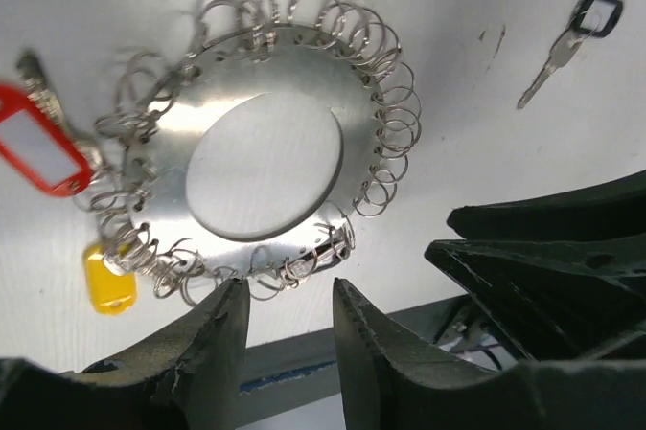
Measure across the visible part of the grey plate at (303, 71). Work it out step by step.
Actual size ~ 11.1 cm
Edge pixels: (192, 249), (332, 54)
Apparent size = sqrt((332 - 192)**2 + (249 - 54)**2) = 240 px
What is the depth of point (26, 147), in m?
0.14
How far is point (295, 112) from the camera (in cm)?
18.1
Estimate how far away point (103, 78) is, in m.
0.14
